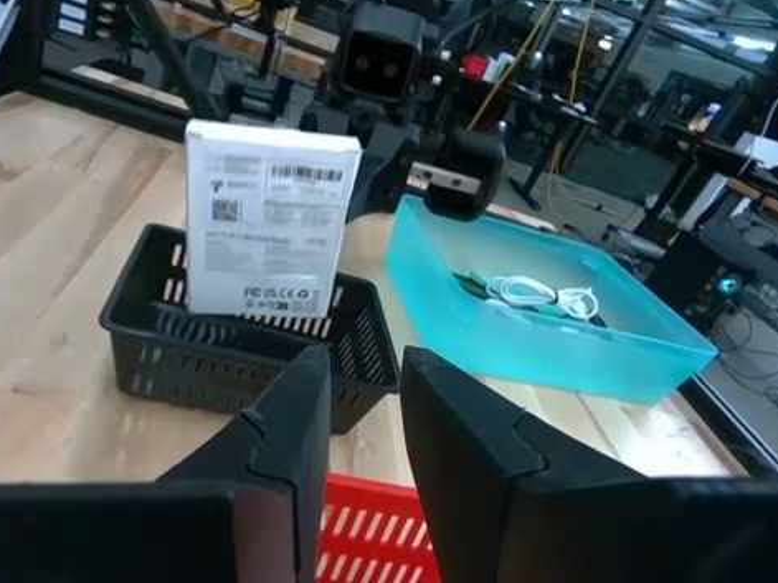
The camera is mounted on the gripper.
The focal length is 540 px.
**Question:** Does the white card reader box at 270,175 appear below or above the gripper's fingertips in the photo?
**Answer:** The white card reader box at 270,175 appears above the gripper's fingertips in the photo.

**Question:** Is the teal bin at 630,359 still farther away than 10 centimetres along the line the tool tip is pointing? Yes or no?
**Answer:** yes

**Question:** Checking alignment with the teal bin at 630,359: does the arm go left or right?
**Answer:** Right for the teal bin at 630,359.

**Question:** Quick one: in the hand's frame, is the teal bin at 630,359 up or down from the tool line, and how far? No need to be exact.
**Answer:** Shift 15 centimetres down.

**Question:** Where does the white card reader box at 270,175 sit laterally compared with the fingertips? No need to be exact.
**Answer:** My estimate is 4 centimetres to the left.

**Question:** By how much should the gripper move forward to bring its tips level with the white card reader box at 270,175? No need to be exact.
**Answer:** 17 centimetres.

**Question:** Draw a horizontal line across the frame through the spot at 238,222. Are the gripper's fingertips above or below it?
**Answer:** In the frame, the gripper's fingertips are below the spot at 238,222.

